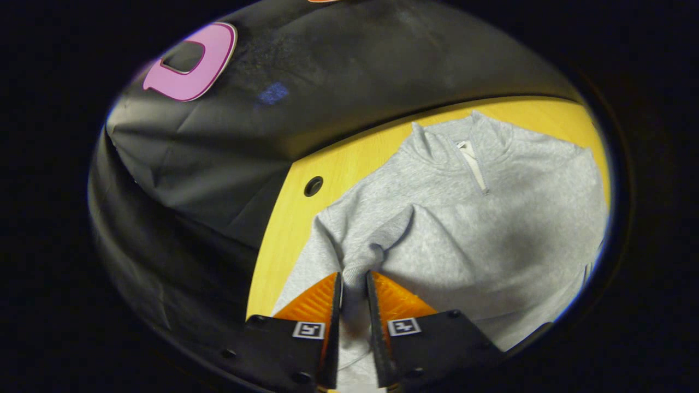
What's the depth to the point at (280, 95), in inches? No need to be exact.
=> 10
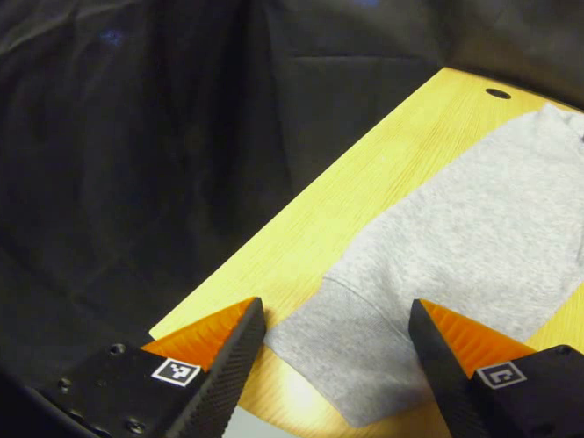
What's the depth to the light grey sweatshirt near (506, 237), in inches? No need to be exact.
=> 6
